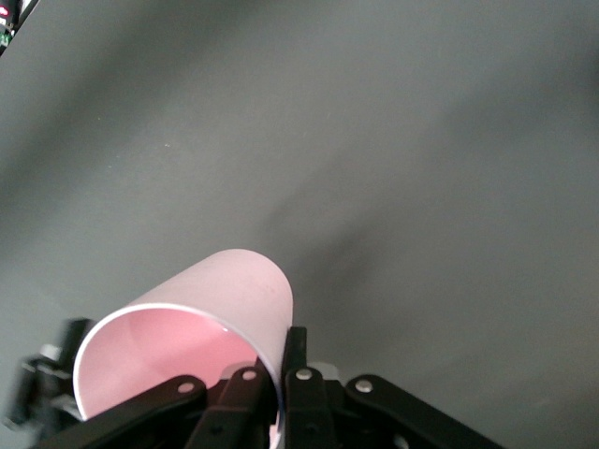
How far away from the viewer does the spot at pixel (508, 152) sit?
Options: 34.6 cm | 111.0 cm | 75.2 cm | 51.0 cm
51.0 cm
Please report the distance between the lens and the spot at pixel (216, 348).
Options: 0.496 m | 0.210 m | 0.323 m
0.210 m
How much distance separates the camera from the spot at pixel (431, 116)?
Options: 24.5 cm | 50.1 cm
50.1 cm
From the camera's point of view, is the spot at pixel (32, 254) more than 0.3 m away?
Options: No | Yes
Yes
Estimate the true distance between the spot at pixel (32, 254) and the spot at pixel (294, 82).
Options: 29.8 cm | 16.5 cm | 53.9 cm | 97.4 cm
53.9 cm
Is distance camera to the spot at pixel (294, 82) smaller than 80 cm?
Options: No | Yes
Yes
